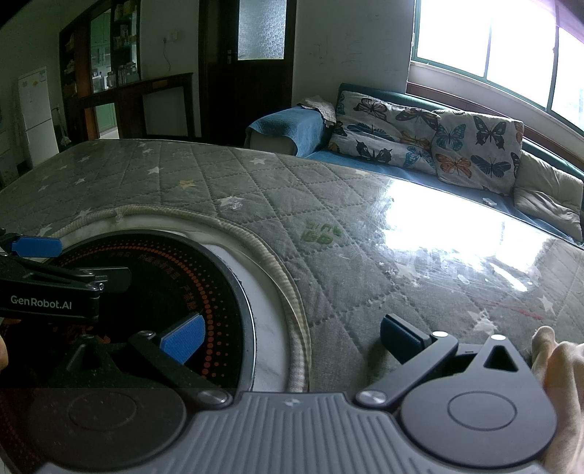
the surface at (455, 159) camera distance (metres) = 1.224
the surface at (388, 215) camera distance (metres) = 0.262
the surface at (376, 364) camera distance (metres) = 0.138
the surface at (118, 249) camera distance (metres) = 0.208
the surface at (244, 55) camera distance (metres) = 1.929
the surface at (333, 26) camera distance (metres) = 1.303
